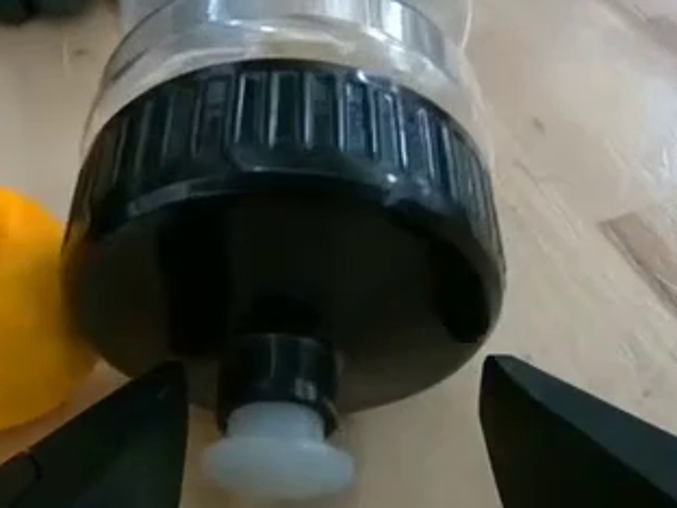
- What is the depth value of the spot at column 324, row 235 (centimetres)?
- Approximately 9.1 centimetres.
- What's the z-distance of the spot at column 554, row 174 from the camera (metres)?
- Approximately 0.176 metres.
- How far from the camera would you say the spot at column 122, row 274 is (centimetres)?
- It's 9.5 centimetres away.
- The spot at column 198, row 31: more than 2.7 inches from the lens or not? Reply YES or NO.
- YES
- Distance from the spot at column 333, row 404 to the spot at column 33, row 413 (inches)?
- Close to 2.4 inches.
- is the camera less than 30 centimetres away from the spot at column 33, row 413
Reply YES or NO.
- YES
